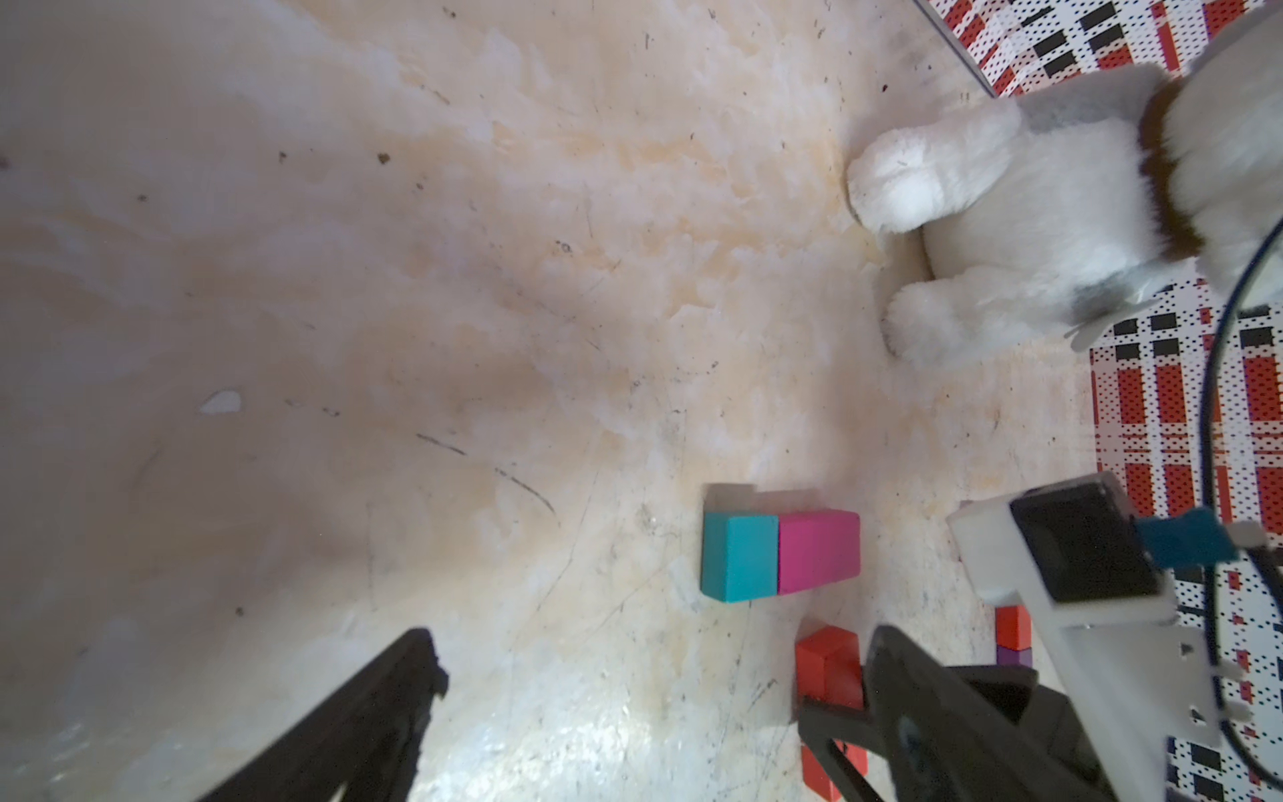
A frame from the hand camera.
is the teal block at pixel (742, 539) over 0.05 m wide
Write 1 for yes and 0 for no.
0
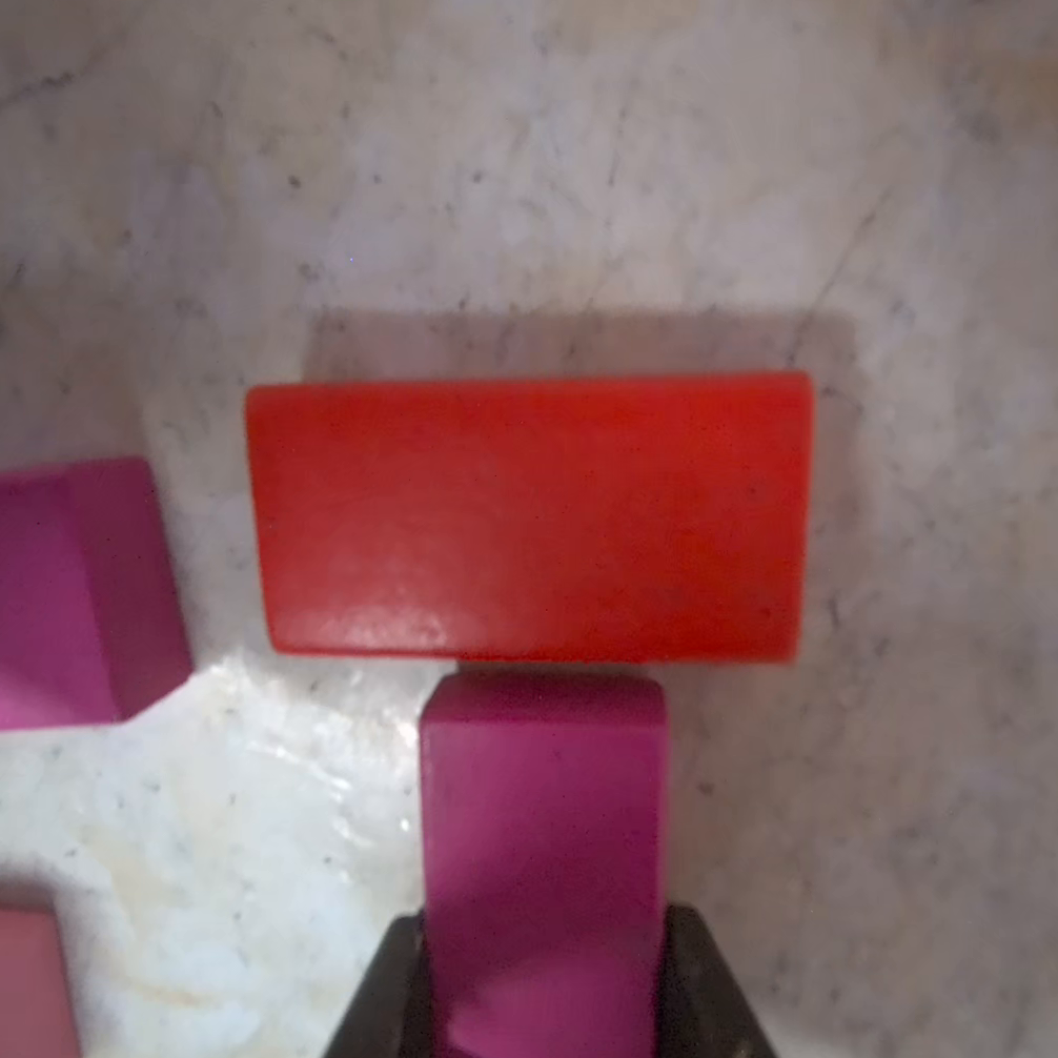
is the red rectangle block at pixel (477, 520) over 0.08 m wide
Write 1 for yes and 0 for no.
0
